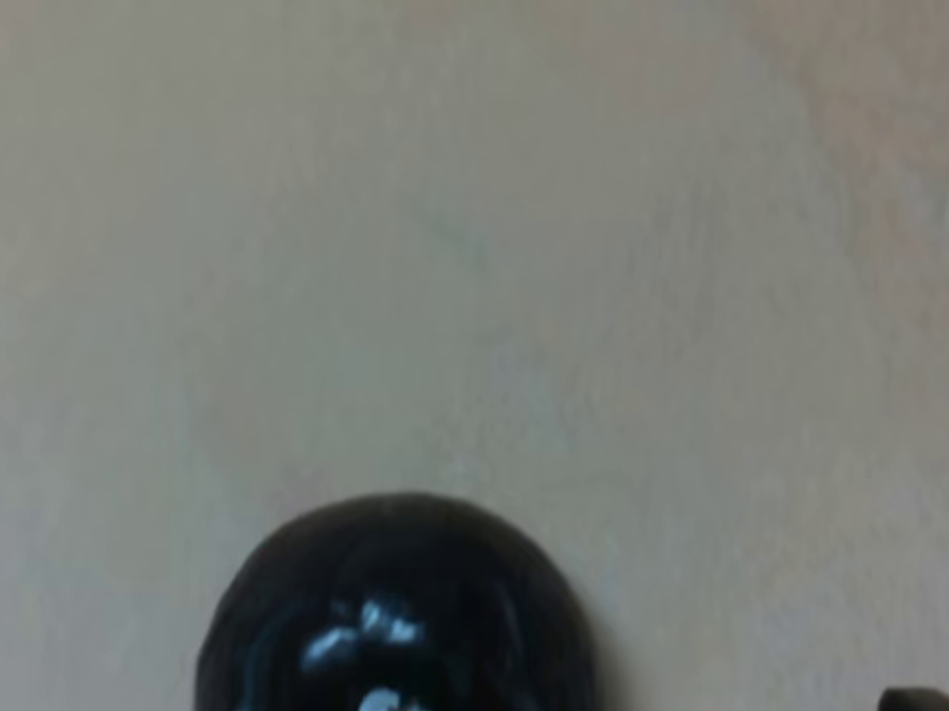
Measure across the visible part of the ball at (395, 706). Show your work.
Actual size: about 5.4 cm
Edge pixels: (195, 706), (596, 706)
Apparent size = 596 - 195 = 401 px
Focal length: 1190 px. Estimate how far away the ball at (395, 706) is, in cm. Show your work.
Depth = focal length * actual size / apparent size = 1190 * 5.4 / 401 = 16.0 cm
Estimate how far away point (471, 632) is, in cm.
15.3
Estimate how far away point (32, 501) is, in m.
0.205
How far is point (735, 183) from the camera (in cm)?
19.9
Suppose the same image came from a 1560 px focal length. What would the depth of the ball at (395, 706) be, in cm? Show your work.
Depth = focal length * actual size / apparent size = 1560 * 5.4 / 401 = 21.0 cm
